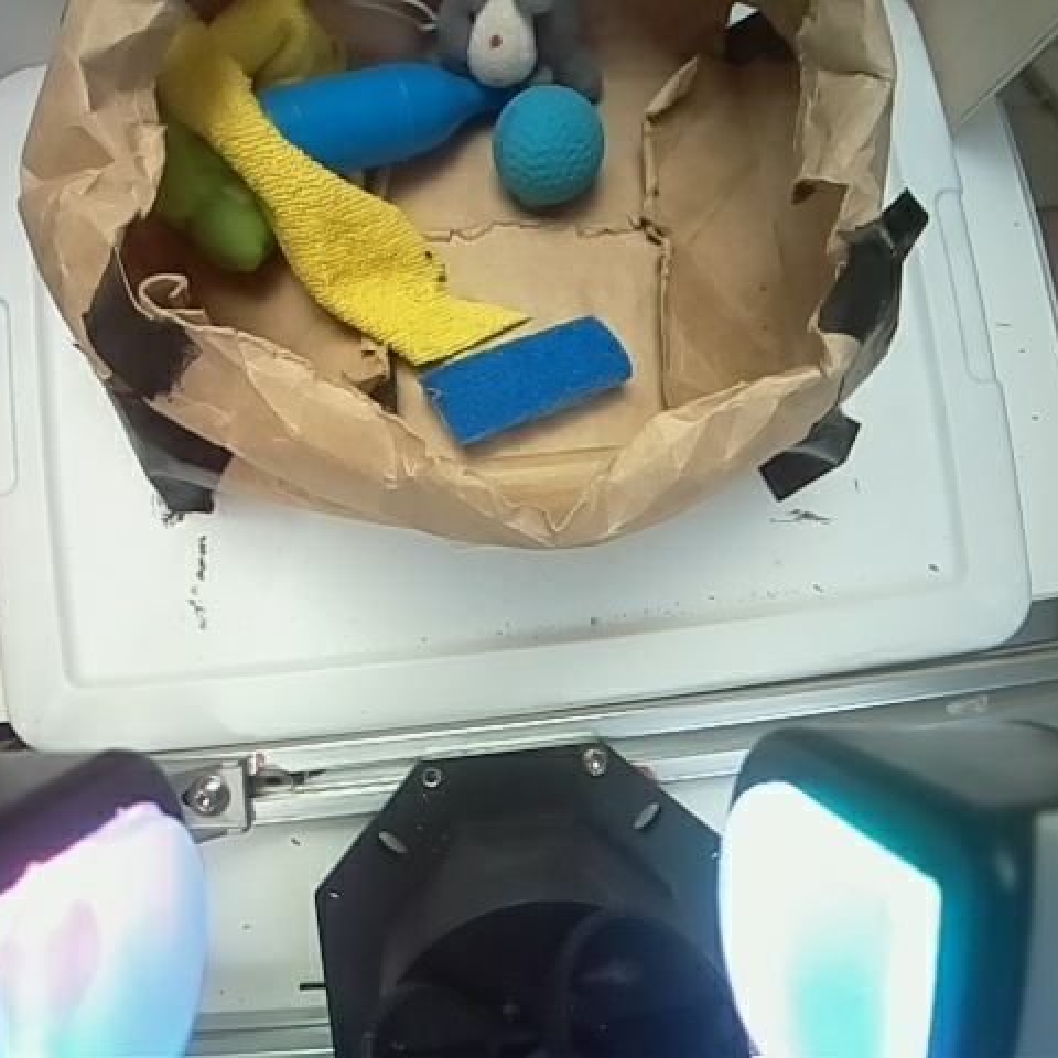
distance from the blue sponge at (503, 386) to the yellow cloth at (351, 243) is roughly 2.9 inches
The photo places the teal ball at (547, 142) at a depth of 9.8 inches.
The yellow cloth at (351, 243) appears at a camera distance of 10.1 inches.
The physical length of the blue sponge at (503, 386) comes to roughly 2.7 inches.
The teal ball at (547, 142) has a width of 1.5 inches.
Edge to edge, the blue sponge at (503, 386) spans 1.1 inches.
